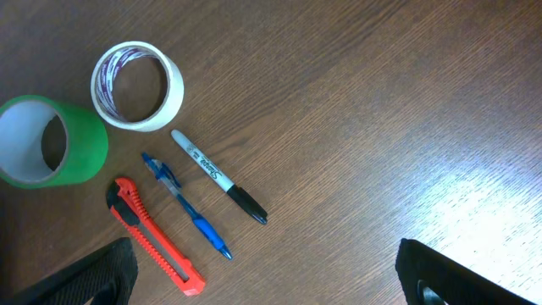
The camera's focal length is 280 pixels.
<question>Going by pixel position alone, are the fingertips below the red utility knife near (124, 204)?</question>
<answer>yes</answer>
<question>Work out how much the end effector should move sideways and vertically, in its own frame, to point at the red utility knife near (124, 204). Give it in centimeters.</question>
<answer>15.3 cm to the left and 10.0 cm down</answer>
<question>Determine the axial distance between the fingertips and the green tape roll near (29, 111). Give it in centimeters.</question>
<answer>19.4 cm</answer>
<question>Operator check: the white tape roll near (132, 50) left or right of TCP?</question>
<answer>left</answer>
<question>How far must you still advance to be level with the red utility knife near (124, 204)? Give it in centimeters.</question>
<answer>16.7 cm</answer>
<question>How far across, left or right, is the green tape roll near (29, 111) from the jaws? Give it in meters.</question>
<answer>0.244 m to the left</answer>
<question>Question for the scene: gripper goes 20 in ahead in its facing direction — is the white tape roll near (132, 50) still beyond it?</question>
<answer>no</answer>
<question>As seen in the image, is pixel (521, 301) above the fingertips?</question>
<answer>no</answer>
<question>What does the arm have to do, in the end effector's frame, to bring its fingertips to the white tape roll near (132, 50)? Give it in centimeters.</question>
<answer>14.5 cm to the left, 4.9 cm up and 23.2 cm forward</answer>
